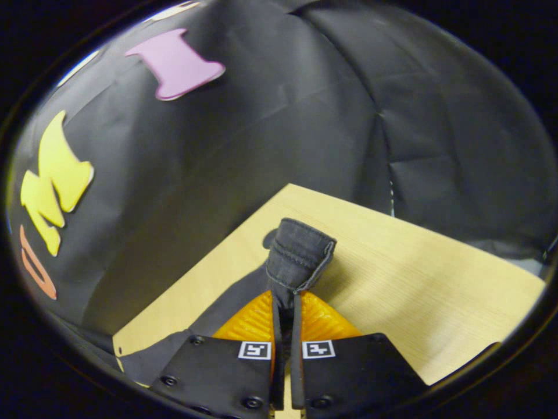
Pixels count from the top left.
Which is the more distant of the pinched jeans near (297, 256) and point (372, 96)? point (372, 96)
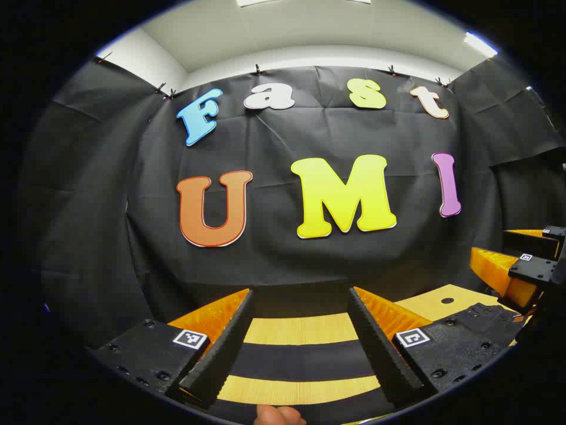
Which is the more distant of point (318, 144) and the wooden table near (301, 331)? point (318, 144)
